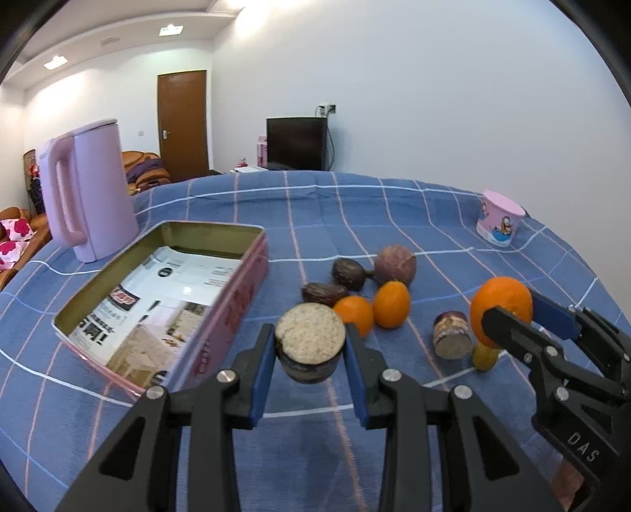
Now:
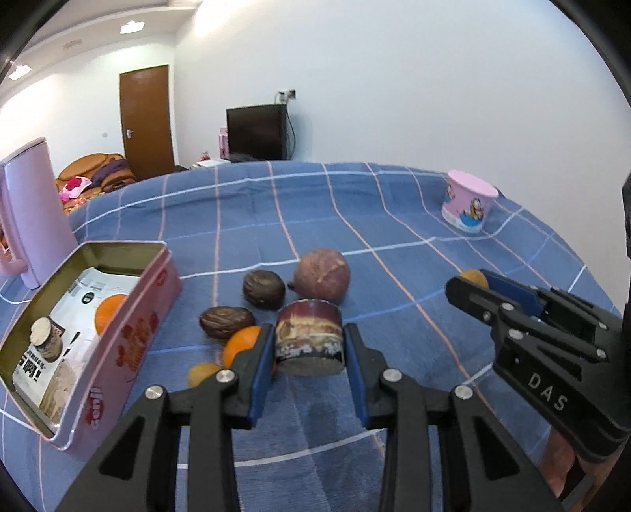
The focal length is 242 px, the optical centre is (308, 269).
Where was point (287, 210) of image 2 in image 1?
[350, 215]
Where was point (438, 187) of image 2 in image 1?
[473, 205]
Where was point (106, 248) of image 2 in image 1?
[185, 229]
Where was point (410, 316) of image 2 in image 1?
[458, 303]
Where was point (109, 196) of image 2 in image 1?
[175, 186]
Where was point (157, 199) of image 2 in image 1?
[230, 193]
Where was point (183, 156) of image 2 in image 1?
[218, 161]
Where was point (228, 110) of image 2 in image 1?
[268, 120]
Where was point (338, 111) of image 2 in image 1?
[376, 128]
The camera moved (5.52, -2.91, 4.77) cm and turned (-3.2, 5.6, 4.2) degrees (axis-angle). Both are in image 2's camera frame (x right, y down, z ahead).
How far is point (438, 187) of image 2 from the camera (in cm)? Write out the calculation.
Match in image 1: (473, 205)
Lens distortion: too large to triangulate
Estimated depth ≈ 41.5 cm
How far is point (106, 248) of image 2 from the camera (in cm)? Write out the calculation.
Match in image 1: (185, 229)
Lens distortion: too large to triangulate
Estimated depth ≈ 20.3 cm
